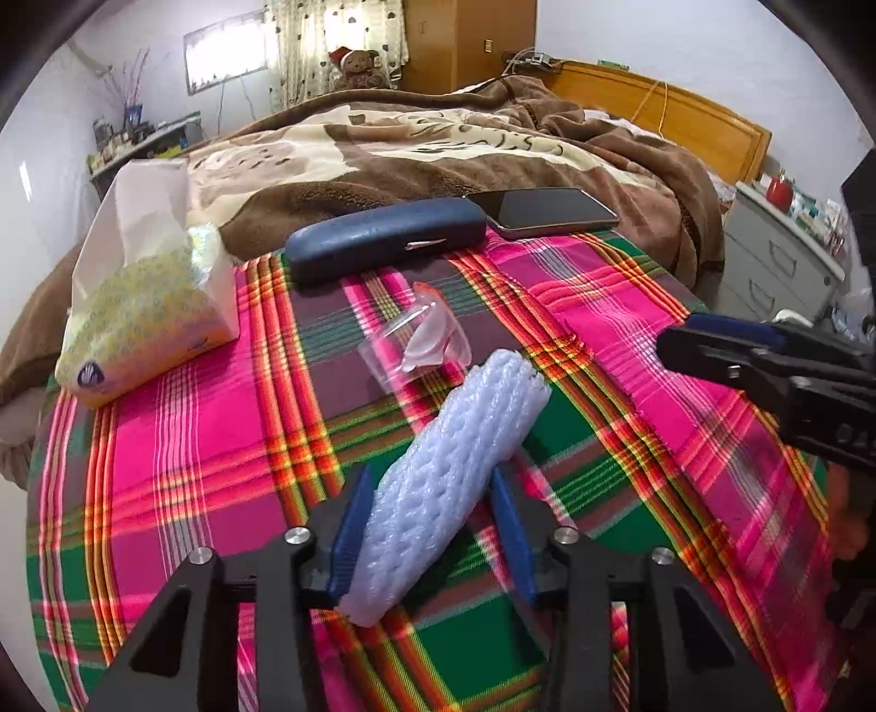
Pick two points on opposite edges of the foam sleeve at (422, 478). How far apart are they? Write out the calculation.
Physical size ≈ 3.2 cm
Edge pixels: (397, 459), (470, 514)
Size in pixels = √((470 − 397)² + (514 − 459)²) = 91 px
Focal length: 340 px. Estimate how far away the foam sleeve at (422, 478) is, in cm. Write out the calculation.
Distance = focal length × physical size ÷ size in pixels = 340 × 3.2 ÷ 91 = 12.0 cm
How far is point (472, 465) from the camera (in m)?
0.114
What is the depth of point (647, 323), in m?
0.195
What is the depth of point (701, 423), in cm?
14.9
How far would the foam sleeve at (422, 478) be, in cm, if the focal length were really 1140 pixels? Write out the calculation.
Distance = focal length × physical size ÷ size in pixels = 1140 × 3.2 ÷ 91 = 40.1 cm
